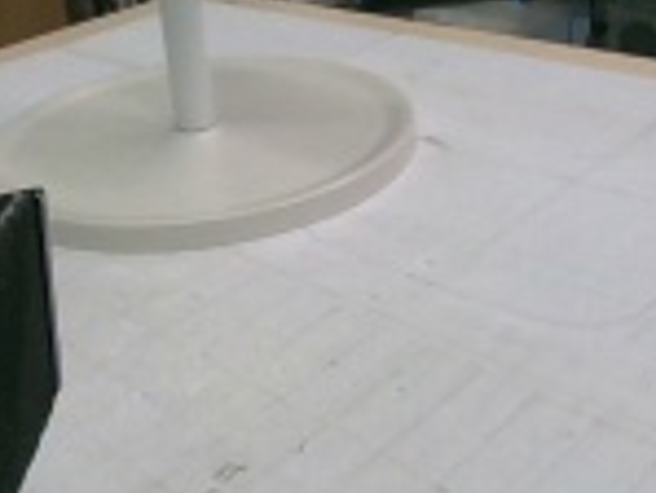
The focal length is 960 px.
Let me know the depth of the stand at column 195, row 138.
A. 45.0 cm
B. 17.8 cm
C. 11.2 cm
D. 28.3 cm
A
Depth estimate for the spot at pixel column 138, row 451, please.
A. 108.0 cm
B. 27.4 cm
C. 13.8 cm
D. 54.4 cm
B
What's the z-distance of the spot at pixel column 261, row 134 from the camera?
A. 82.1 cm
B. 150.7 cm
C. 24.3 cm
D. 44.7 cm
D
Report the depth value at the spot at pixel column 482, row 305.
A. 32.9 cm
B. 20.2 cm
A
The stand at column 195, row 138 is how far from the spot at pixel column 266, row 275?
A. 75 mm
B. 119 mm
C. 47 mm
B
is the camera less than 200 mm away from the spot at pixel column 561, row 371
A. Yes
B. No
B
